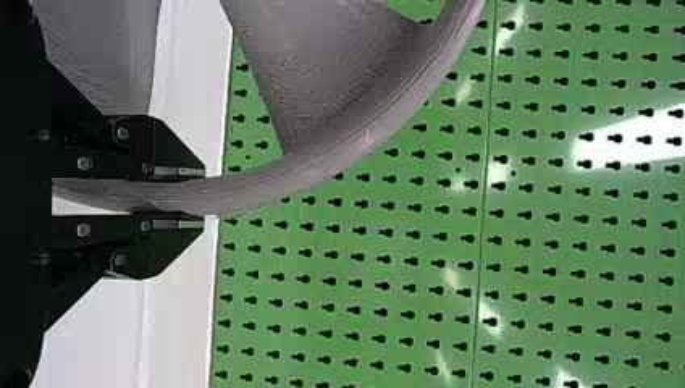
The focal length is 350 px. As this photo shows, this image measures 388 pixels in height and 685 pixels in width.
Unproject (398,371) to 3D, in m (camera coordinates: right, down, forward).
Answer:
(0.100, 0.321, 0.640)

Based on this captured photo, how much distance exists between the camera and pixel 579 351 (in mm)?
616

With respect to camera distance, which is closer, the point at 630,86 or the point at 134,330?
the point at 134,330

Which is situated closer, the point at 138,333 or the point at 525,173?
the point at 138,333

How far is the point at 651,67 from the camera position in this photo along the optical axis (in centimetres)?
61.9

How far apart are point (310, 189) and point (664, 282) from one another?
65.7cm

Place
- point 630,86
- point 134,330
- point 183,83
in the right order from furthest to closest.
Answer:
1. point 630,86
2. point 183,83
3. point 134,330

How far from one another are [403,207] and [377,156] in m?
0.108

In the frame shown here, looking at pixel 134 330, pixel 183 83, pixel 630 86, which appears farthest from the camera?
pixel 630 86

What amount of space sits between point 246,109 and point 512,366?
0.688m

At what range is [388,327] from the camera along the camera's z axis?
25.40 inches

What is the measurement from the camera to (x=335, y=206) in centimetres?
65.8

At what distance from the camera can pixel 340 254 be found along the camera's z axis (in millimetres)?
655

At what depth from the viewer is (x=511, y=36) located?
0.640 metres

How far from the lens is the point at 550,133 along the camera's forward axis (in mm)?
631

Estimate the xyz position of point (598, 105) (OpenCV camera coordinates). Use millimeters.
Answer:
(461, -166, 625)

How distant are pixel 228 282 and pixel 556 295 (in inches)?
23.90

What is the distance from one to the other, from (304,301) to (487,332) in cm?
34.0

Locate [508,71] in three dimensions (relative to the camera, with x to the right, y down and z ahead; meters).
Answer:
(0.302, -0.231, 0.639)

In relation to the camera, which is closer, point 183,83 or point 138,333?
point 138,333

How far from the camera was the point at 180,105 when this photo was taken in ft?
1.742

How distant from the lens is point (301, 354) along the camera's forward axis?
0.665m

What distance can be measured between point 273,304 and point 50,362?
1.186ft
